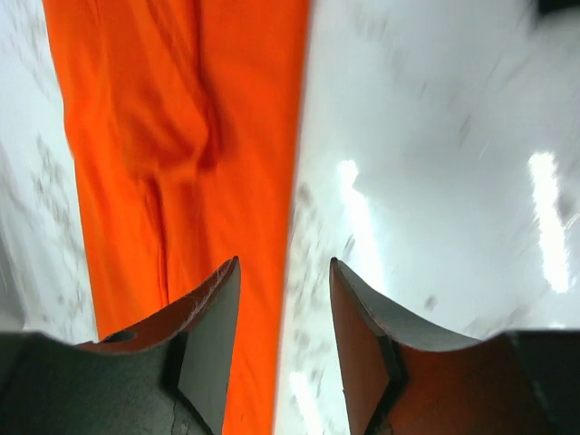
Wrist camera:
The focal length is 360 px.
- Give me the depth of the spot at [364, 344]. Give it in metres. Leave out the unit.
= 0.083
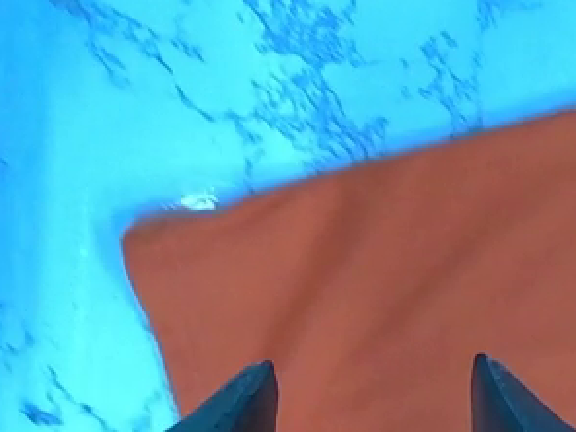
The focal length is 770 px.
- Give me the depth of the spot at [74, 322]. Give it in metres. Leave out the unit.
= 0.298
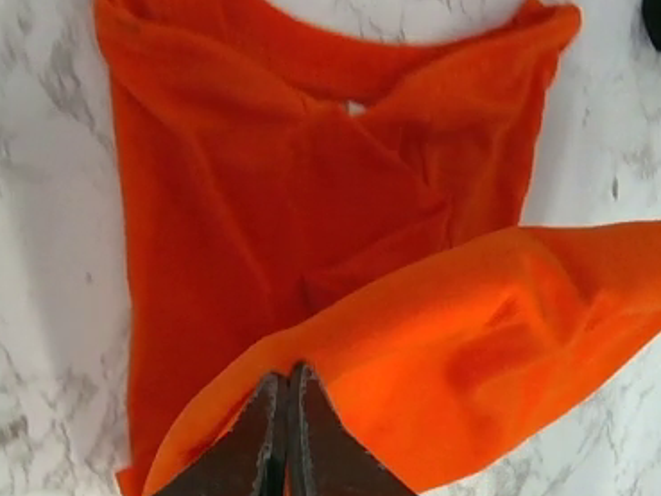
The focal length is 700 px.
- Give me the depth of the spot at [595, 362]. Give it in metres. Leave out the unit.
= 0.243
